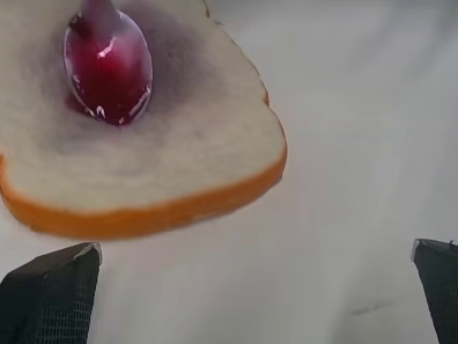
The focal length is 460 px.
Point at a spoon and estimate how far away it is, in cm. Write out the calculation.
Location: (106, 51)
Endpoints: (66, 30), (140, 30)
Apparent size = 140 - 66 = 74 px
True size: about 2.4 cm
Distance from the camera = focal length * true size / apparent size = 460 * 2.4 / 74 = 14.9 cm
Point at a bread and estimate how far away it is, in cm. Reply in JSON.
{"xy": [204, 152], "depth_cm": 14.6}
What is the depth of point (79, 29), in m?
0.15
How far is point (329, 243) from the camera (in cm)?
14.6
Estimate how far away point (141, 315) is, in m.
0.12
